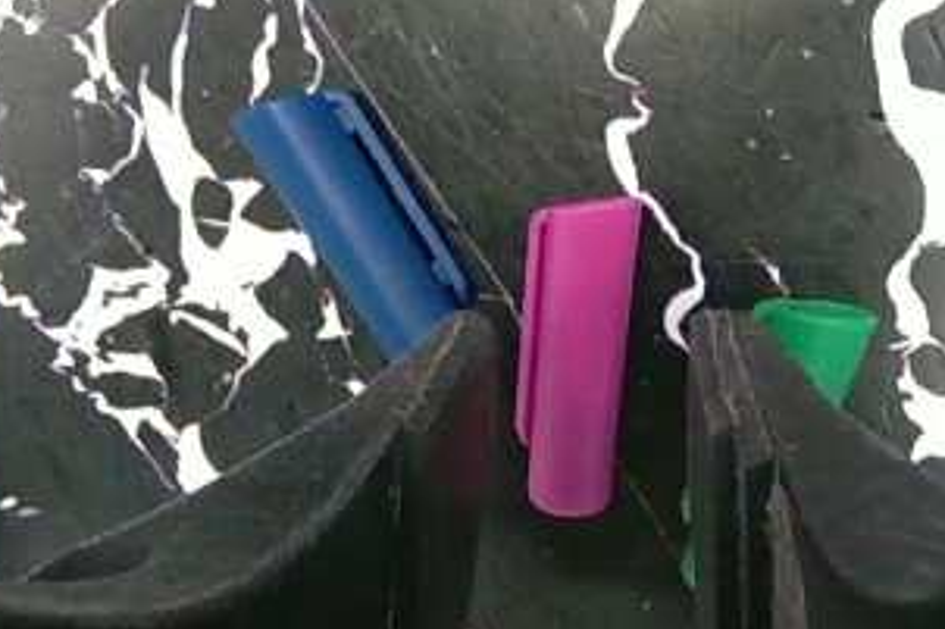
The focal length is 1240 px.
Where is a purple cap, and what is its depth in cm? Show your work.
Location: (580, 245)
Edge pixels: (556, 515), (587, 200)
Apparent size = √((587 - 556)² + (515 - 200)²) = 317 px
True size ≈ 4.1 cm
Depth = focal length × true size / apparent size = 1240 × 4.1 / 317 = 16.0 cm
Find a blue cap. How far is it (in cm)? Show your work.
Location: (317, 145)
Edge pixels: (311, 239), (407, 175)
Apparent size = √((407 - 311)² + (239 - 175)²) = 115 px
True size ≈ 1.5 cm
Depth = focal length × true size / apparent size = 1240 × 1.5 / 115 = 16.2 cm
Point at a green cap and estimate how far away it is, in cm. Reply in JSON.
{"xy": [824, 333], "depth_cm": 14.9}
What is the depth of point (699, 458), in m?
0.138
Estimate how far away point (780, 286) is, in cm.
16.0
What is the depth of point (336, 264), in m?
0.159
